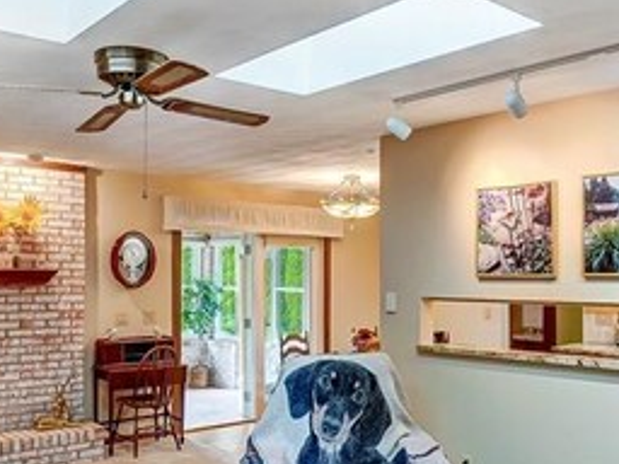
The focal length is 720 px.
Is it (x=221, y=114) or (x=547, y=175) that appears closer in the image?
(x=221, y=114)

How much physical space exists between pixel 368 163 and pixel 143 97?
3.15 meters

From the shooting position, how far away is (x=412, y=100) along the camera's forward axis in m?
3.73

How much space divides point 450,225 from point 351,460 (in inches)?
63.6

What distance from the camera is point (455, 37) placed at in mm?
2952

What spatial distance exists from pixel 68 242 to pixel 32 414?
141 cm

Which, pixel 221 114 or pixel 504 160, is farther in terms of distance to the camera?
pixel 504 160

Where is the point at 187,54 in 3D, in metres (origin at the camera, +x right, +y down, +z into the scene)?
(-0.49, -0.72, 3.02)

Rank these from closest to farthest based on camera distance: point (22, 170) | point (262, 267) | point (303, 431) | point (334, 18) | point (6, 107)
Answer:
point (334, 18) < point (303, 431) < point (6, 107) < point (22, 170) < point (262, 267)

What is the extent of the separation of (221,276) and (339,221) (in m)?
1.60

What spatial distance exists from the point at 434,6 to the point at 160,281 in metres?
4.36

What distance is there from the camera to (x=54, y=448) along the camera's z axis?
5.54 meters

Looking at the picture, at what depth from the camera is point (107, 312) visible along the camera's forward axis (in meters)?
6.37

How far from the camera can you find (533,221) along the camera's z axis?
3815 millimetres

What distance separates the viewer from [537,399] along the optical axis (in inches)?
147

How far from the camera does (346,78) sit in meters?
3.42

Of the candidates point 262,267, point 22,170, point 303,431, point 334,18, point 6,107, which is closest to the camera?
point 334,18

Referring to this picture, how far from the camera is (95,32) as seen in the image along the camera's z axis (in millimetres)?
2770

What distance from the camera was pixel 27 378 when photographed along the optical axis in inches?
229

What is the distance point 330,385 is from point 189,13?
1.85m

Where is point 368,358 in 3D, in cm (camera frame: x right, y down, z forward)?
(31, 66, 367)

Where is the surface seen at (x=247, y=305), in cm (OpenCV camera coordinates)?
(-60, 76, 724)

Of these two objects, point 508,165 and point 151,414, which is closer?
point 508,165
